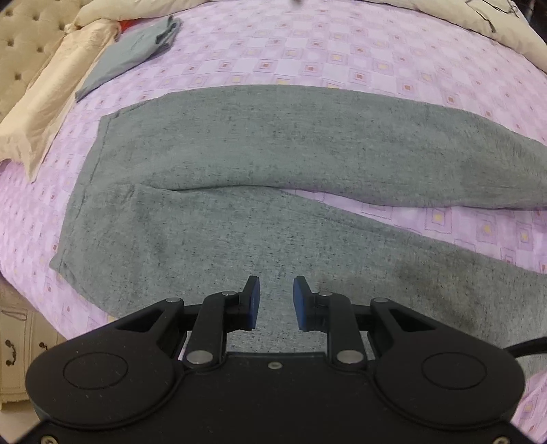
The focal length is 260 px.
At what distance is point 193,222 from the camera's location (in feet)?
0.92

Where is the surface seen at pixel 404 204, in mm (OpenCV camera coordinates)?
(137, -22, 248)

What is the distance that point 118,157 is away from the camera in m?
0.33

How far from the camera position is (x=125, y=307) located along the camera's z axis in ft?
0.85

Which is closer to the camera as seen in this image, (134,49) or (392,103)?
(392,103)

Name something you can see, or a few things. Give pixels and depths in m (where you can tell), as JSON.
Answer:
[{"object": "folded grey garment", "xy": [136, 51], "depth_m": 0.423}, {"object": "beige pillow", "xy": [58, 88]}, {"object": "purple patterned bedspread", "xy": [341, 57], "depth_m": 0.334}]

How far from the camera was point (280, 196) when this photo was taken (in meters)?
0.27

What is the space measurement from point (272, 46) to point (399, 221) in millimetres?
357

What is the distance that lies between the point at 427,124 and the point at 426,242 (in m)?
0.16

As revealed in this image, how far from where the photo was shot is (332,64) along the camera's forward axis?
13.03 inches

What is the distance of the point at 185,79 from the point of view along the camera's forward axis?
0.38 metres

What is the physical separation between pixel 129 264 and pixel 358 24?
1.851 ft

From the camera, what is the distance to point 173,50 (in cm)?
42.7

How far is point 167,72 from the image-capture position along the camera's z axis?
398 mm

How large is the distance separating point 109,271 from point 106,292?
0.03 meters

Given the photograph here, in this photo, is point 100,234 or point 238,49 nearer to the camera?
point 100,234

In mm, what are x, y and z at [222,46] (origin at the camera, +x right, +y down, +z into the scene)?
(-105, -344, 395)

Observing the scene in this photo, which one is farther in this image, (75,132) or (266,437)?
(75,132)
